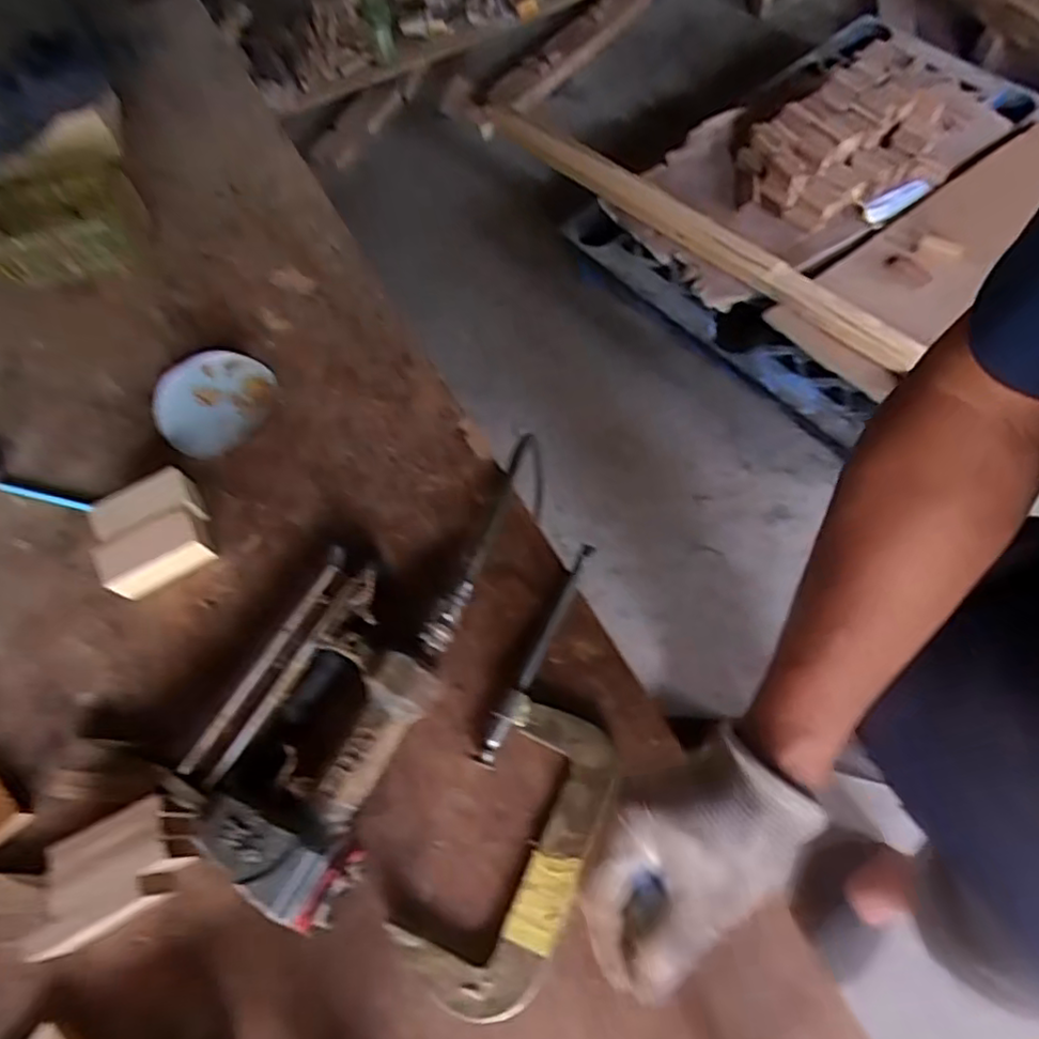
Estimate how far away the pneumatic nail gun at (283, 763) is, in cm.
51.6
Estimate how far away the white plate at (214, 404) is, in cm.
67.9
